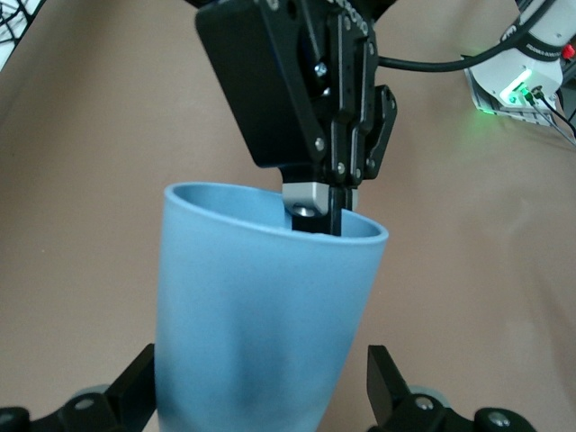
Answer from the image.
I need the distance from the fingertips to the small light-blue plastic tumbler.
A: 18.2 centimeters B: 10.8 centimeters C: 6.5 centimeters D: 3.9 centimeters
C
